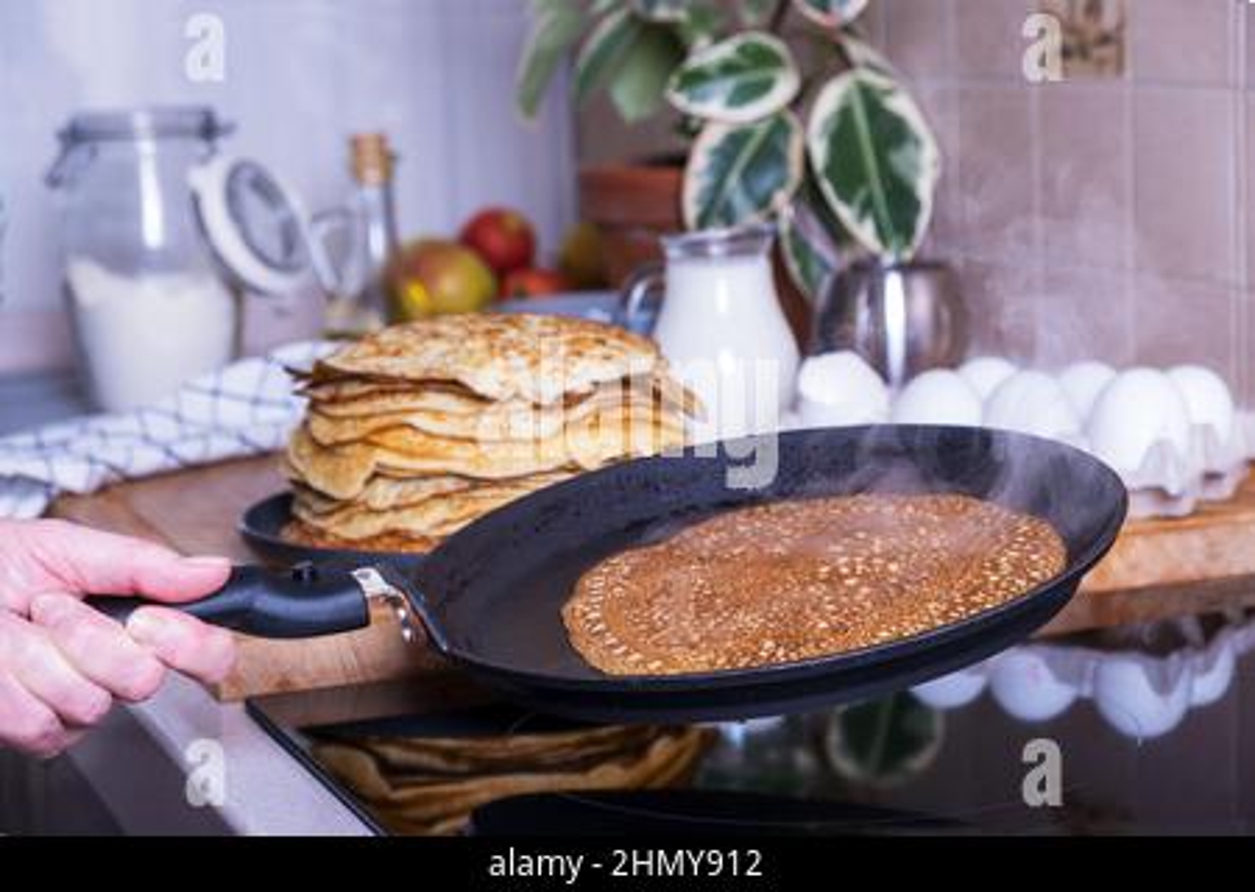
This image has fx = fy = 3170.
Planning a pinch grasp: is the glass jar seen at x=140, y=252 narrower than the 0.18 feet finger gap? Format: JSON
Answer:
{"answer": false}
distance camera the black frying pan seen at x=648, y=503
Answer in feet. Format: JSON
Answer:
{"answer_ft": 4.4}
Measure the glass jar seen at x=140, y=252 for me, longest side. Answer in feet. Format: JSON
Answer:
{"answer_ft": 0.6}
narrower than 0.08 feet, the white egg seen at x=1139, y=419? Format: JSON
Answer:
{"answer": false}
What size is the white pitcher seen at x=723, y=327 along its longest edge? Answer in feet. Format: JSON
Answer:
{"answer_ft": 0.4}
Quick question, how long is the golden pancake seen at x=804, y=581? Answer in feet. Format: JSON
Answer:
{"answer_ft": 0.6}
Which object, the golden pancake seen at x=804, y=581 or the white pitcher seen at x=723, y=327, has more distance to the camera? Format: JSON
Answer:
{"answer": "white pitcher"}
